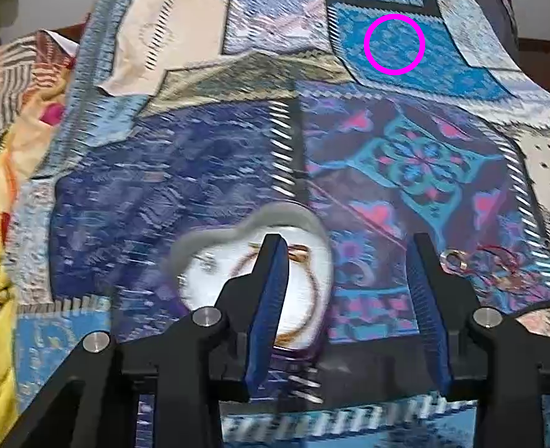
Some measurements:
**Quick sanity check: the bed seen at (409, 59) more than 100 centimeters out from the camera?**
No.

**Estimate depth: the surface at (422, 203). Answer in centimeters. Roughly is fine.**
Approx. 27 centimeters.

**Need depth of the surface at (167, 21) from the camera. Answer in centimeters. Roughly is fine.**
Approx. 52 centimeters.

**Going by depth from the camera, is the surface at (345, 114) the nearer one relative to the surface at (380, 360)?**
No.

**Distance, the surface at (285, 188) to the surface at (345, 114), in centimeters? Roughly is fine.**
Approx. 9 centimeters.

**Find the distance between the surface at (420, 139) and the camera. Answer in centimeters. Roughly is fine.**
Approx. 30 centimeters.

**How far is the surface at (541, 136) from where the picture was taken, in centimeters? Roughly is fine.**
Approx. 31 centimeters.

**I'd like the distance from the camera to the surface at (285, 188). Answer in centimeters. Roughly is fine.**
Approx. 28 centimeters.

